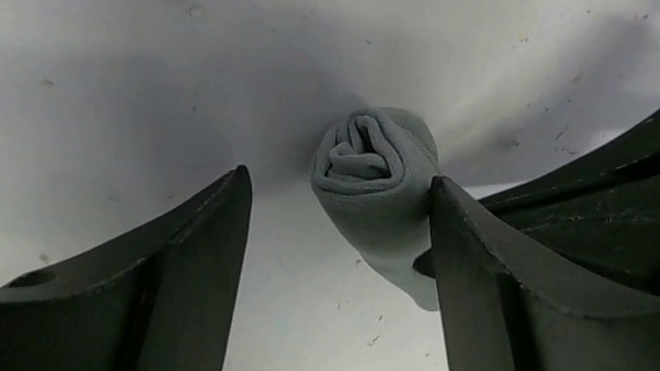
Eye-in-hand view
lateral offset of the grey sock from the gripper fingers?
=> 0.010 metres right.
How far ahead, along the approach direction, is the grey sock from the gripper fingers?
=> 0.007 metres in the pointing direction.
